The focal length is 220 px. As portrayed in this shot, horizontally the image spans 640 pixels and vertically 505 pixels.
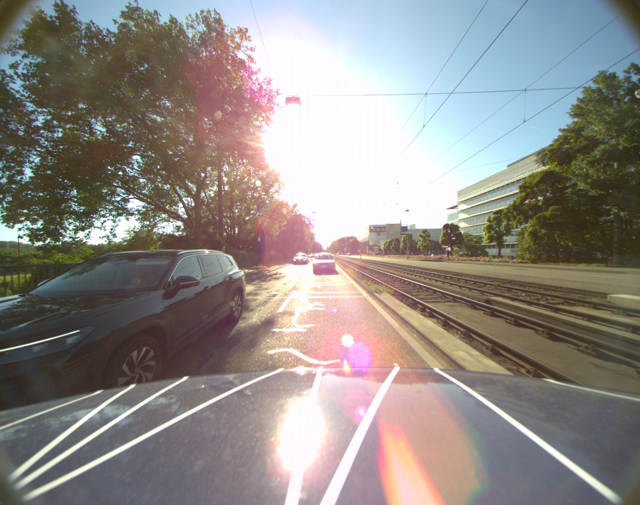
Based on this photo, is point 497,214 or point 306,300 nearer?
point 306,300

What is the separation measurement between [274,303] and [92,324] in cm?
547

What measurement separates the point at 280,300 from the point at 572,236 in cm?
2854

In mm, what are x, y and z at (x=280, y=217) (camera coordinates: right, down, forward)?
(-5211, -4839, 29050)

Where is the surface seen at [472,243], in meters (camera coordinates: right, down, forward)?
(39.12, -2.85, 57.95)

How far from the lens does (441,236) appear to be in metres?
42.0

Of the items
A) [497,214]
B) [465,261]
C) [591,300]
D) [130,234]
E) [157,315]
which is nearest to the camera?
[157,315]

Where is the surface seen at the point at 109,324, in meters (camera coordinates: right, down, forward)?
(-2.04, 0.67, 2.17)

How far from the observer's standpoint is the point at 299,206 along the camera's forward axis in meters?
67.0

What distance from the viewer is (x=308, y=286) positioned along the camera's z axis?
35.3 feet

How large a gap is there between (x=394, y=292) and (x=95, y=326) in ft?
26.9

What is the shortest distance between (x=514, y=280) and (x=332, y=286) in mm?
9644

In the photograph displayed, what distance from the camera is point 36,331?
2029mm

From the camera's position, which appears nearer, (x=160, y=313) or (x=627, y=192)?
(x=160, y=313)

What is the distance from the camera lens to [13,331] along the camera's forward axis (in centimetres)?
204

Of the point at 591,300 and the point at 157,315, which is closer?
the point at 157,315

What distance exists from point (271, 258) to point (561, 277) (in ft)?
101

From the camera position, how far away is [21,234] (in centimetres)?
895

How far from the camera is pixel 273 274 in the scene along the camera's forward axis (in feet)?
56.9

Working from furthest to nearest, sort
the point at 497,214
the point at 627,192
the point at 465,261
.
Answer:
1. the point at 465,261
2. the point at 497,214
3. the point at 627,192

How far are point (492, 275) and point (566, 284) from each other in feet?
13.1

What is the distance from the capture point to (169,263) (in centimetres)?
356

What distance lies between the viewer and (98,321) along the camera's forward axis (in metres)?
2.18
